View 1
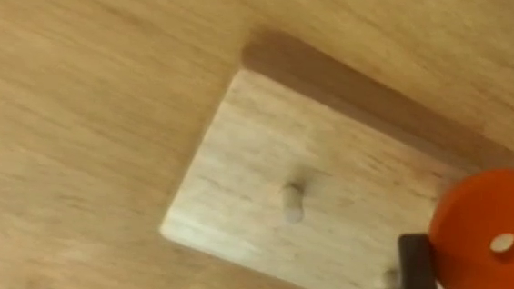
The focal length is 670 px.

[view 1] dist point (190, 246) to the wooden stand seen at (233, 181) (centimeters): 2.6
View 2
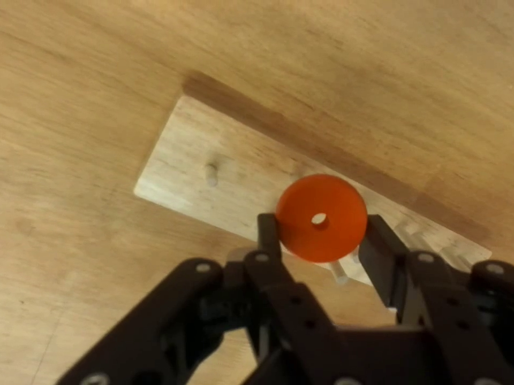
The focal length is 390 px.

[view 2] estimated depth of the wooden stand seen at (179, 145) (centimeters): 18.2
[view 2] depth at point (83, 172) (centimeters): 18.3
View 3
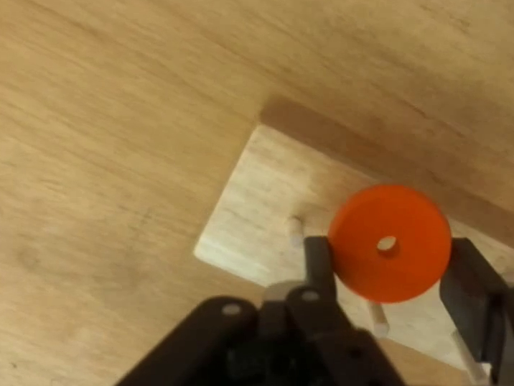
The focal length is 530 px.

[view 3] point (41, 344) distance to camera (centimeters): 21.5
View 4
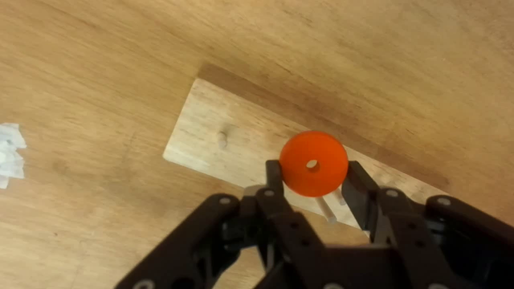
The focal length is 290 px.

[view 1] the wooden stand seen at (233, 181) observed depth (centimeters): 18.7
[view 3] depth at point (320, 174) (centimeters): 17.6
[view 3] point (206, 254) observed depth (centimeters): 19.3
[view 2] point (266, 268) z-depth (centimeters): 11.9
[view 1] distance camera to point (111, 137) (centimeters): 18.8
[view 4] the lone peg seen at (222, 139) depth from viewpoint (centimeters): 18.6
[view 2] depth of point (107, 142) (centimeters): 17.9
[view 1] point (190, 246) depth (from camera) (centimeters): 19.8
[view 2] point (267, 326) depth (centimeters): 10.0
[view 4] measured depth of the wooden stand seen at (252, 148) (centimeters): 19.3
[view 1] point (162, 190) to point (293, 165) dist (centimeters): 3.9
